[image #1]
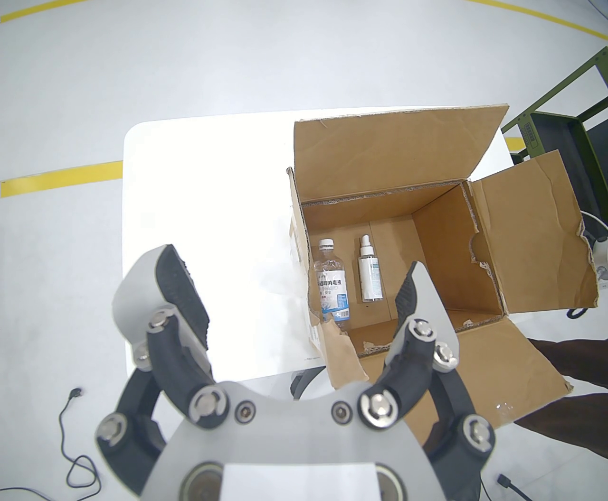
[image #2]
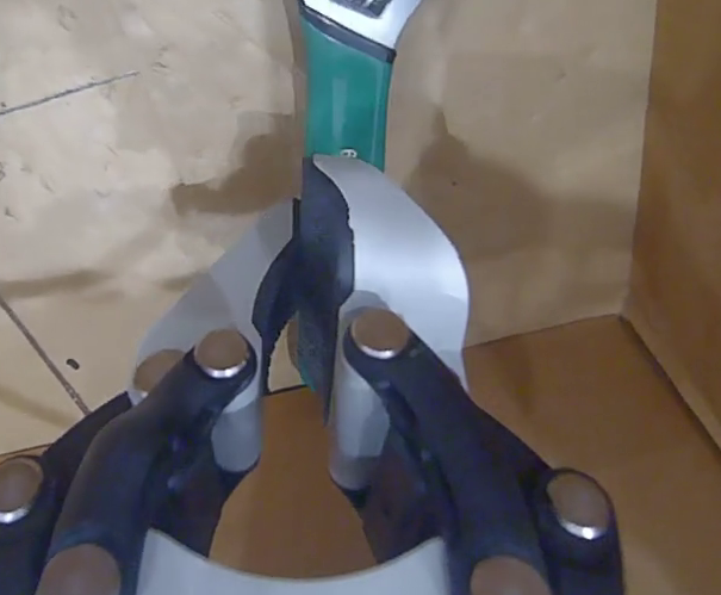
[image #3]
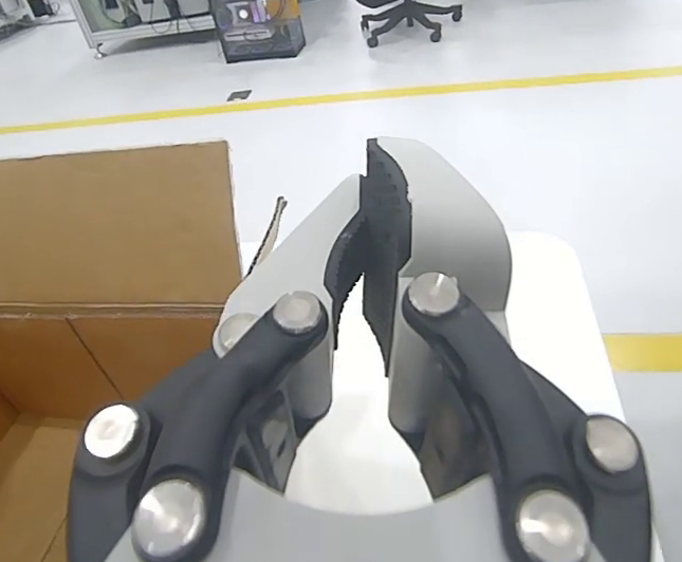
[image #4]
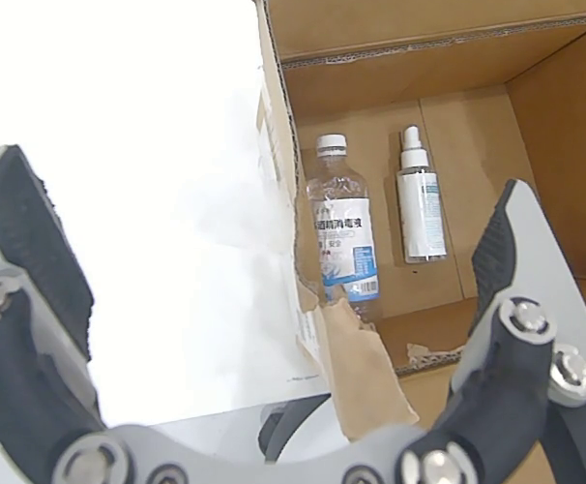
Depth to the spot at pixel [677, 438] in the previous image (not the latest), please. 983 mm.
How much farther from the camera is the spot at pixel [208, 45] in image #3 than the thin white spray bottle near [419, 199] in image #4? 2909 mm.
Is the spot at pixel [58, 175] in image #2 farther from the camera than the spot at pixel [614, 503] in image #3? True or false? True.
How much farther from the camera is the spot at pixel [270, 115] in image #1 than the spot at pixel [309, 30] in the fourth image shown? 239 mm.
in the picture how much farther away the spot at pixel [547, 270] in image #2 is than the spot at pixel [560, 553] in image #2 96 mm.
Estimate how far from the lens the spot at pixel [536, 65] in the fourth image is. 464 mm.
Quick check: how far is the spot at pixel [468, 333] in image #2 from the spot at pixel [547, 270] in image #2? 31 mm.
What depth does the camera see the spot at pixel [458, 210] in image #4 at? 509 mm.
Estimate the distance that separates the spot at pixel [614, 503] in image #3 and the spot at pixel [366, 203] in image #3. 77 mm.
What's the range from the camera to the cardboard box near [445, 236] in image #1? 439 mm.
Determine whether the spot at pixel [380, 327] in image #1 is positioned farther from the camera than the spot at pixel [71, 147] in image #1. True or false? False.
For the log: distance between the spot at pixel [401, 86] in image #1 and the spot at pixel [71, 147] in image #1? 1946 mm.
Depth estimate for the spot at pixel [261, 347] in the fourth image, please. 482 mm.
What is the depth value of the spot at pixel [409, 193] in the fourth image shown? 468 mm.
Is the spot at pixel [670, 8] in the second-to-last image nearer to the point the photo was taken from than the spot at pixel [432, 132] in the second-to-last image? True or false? False.
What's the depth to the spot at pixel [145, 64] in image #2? 112 mm.
